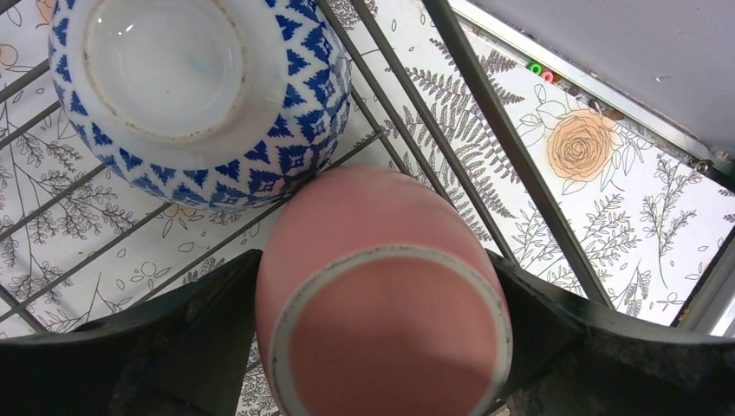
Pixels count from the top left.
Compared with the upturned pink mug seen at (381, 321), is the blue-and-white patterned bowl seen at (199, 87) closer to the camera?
no
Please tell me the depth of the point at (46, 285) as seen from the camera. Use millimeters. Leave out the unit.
198
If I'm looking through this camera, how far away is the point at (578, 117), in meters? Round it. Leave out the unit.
0.21
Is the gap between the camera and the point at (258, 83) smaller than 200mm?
yes
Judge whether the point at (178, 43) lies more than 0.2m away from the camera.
no
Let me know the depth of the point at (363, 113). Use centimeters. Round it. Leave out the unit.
20
